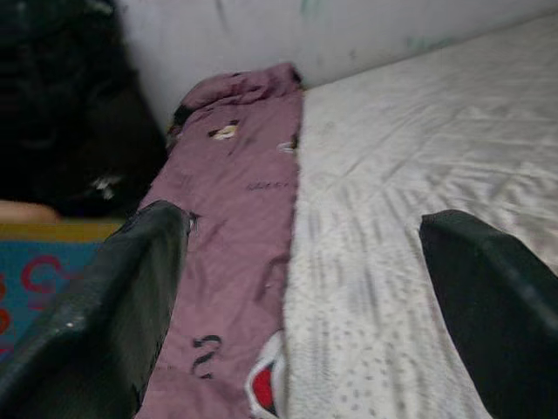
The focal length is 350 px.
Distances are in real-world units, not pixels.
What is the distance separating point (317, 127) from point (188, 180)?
386 mm

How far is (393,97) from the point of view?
3.316 ft

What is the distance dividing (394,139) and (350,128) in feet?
0.488

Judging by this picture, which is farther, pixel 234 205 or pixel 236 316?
pixel 234 205

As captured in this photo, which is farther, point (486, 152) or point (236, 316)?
point (486, 152)

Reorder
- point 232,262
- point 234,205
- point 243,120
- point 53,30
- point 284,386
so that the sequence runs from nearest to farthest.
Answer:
1. point 284,386
2. point 232,262
3. point 234,205
4. point 53,30
5. point 243,120

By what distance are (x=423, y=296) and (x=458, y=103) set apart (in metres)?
0.596

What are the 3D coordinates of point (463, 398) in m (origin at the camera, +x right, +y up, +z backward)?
(0.185, -0.194, -0.356)

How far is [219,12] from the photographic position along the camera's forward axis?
1.205m

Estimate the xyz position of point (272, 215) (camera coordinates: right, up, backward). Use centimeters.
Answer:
(-1.4, -1.9, -69.1)

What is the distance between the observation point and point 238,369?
433 millimetres

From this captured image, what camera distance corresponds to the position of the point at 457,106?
0.851m

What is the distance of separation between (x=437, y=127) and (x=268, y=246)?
492 mm

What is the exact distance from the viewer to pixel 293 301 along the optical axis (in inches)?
20.70

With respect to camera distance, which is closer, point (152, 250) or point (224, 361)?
point (152, 250)

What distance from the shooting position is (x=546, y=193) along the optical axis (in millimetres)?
537

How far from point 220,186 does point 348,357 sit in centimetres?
52.9

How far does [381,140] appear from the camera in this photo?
83.2cm

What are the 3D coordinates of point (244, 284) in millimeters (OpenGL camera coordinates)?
(-54, -122, -548)

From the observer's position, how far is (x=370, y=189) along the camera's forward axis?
68.7cm

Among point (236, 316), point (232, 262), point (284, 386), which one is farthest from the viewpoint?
point (232, 262)

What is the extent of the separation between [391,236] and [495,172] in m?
0.226

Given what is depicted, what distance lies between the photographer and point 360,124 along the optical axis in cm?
93.7
